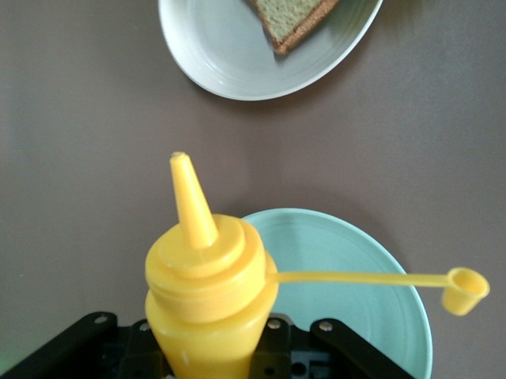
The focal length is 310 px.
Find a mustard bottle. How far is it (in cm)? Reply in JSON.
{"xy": [211, 296], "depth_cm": 9.3}
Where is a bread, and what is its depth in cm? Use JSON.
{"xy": [288, 20], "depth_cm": 23.9}
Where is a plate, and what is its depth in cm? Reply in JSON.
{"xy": [217, 39], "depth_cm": 28.5}
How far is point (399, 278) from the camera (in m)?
0.22
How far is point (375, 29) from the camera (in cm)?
23.9
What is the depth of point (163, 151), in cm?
31.8
